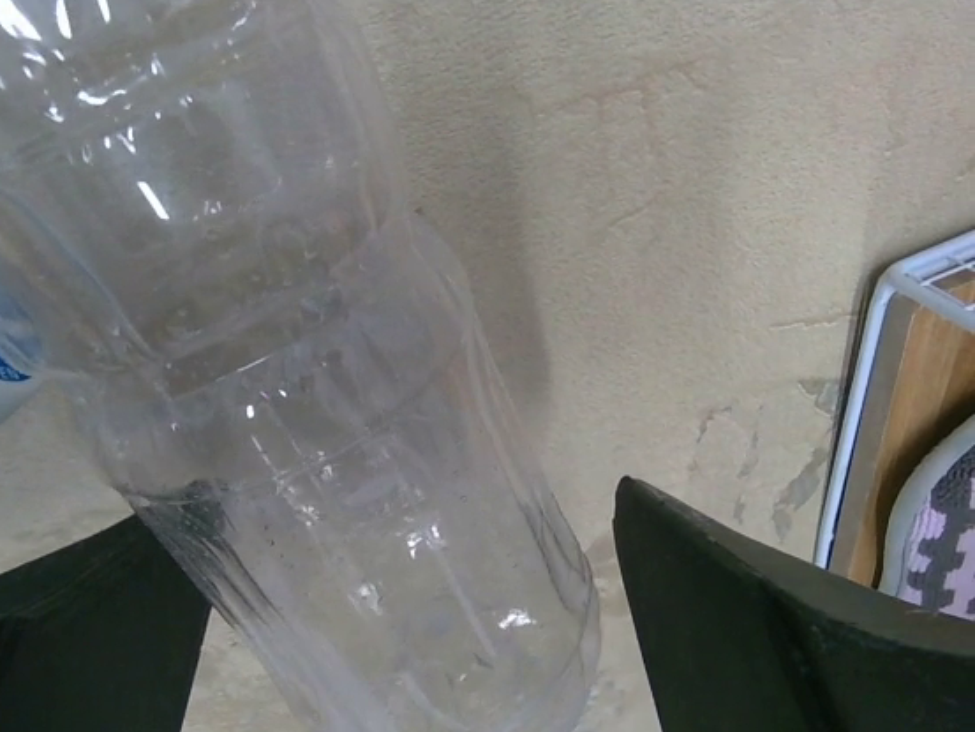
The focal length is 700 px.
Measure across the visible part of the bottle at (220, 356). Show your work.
True span ≈ 8.3 cm
Edge pixels: (98, 459), (406, 201)
Span in pixels = √((406 − 98)² + (459 − 201)²) = 402 px
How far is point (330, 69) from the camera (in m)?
0.119
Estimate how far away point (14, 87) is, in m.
0.107
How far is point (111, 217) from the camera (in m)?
0.120
